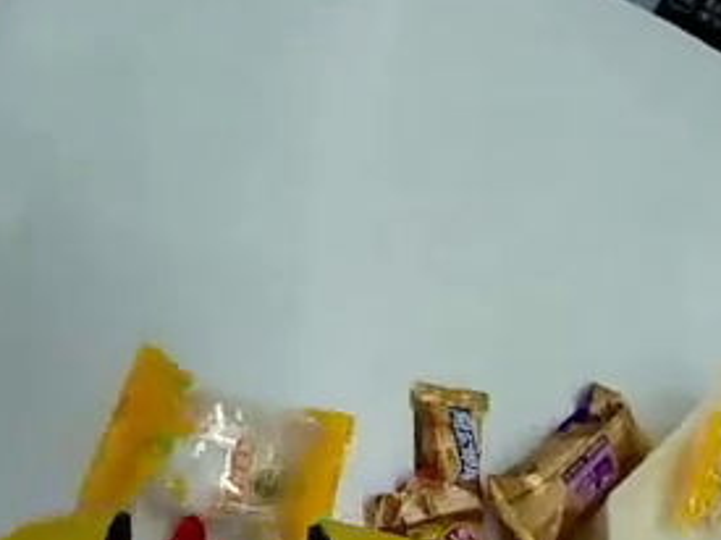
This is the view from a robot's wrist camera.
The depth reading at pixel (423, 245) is 23.4cm.
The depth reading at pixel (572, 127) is 33.0cm.
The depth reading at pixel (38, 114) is 21.8cm.
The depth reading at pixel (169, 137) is 22.9cm.
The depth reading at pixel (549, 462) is 17.6cm.
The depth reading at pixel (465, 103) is 30.7cm.
